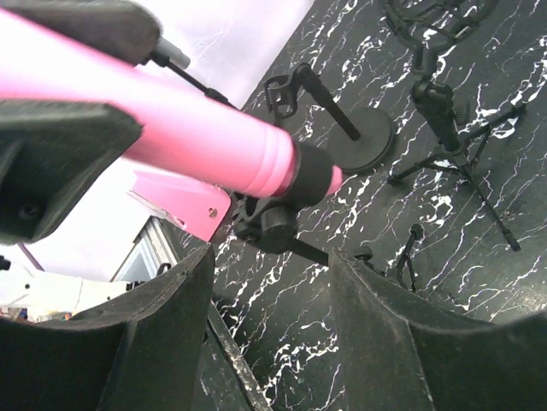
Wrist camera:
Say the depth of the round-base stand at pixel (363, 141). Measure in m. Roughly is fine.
About 0.53 meters.

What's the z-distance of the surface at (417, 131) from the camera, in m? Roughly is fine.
That's 0.49 meters.

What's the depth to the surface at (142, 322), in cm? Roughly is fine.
7 centimeters, roughly.

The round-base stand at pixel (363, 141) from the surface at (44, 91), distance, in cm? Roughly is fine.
Somewhere around 48 centimeters.

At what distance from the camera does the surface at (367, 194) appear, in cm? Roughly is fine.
It's roughly 51 centimeters from the lens.

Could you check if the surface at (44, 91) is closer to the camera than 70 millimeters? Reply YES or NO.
NO

